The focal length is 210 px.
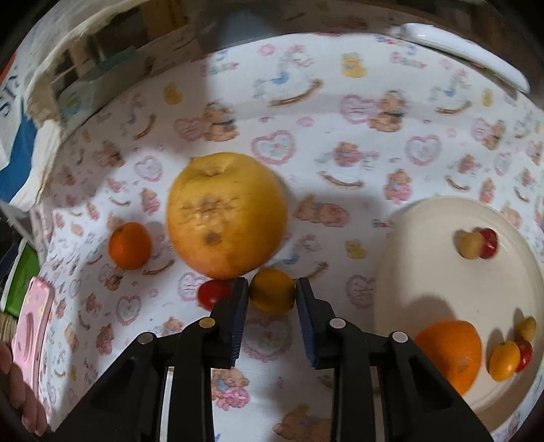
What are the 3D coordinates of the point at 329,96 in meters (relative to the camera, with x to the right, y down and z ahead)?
(0.040, -0.093, 0.121)

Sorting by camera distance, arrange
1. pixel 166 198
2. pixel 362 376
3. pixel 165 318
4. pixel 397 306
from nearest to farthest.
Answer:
1. pixel 362 376
2. pixel 397 306
3. pixel 165 318
4. pixel 166 198

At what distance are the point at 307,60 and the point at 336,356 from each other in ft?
0.53

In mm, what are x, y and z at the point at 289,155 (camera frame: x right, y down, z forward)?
(15, -61, 167)

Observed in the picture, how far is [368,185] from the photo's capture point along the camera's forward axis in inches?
6.79

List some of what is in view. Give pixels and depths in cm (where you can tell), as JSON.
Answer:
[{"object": "cream plate", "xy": [425, 272], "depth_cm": 11.8}, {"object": "small yellow-orange fruit", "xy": [272, 290], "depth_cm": 12.3}, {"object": "large yellow grapefruit", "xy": [226, 214], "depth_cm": 11.0}, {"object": "white remote", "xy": [466, 51]}, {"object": "red cherry tomato", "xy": [213, 293], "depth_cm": 13.4}, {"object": "small tangerine", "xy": [130, 245], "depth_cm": 16.1}]

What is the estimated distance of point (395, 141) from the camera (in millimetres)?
139

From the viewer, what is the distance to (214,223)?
4.31 inches

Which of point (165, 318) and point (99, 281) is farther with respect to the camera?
point (99, 281)

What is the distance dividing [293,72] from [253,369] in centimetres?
19.4

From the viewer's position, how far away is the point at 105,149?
0.16 meters

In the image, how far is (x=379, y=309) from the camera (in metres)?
0.10

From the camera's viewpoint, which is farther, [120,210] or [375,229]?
[120,210]

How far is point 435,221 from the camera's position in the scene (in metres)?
0.13

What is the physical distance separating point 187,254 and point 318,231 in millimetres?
104

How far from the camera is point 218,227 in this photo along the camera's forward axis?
0.361 ft

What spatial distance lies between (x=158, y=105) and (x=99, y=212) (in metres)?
0.21

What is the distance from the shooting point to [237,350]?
76 mm
